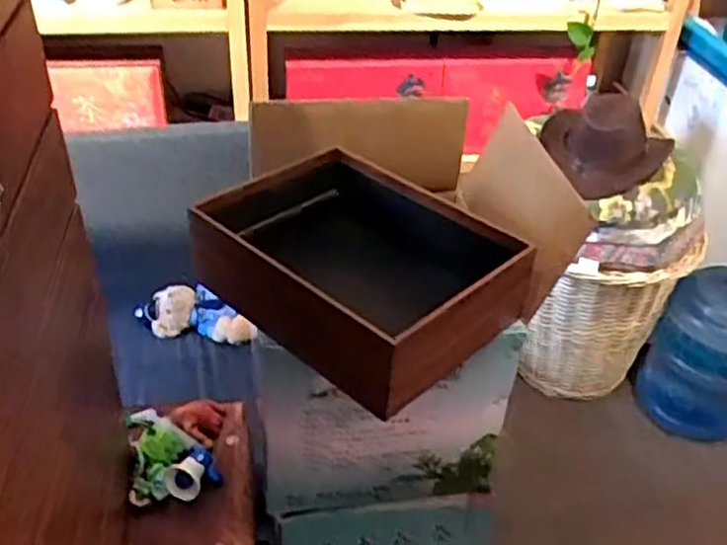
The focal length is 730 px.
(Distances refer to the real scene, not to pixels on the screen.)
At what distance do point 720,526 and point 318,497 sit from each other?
3.233ft

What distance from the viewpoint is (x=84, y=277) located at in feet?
3.074

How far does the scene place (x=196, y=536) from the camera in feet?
3.427

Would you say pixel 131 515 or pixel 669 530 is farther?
pixel 669 530

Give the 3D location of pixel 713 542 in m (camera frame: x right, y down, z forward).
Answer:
(0.729, 0.563, 1.530)

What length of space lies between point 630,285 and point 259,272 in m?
0.973

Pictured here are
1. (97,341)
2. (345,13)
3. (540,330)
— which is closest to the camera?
(97,341)

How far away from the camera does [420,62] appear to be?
1.832 m

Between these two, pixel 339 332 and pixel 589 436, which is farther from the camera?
pixel 589 436

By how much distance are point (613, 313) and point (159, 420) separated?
994 millimetres

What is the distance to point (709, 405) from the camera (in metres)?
1.606

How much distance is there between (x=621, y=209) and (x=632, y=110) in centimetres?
24.7

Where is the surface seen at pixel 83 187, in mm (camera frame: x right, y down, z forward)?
(-693, -212, 1819)

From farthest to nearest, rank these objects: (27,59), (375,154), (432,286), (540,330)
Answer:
(540,330), (375,154), (432,286), (27,59)

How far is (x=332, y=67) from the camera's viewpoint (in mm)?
1843

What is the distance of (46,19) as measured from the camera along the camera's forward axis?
190.1 centimetres

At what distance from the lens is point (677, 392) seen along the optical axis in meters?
1.682

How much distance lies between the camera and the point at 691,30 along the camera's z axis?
1785 millimetres

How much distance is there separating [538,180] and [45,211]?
2.061ft

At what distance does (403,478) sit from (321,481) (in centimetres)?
11.3

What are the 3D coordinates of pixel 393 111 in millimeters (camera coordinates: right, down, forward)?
(42, -228, 1036)

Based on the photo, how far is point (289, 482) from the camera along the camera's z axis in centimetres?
100.2
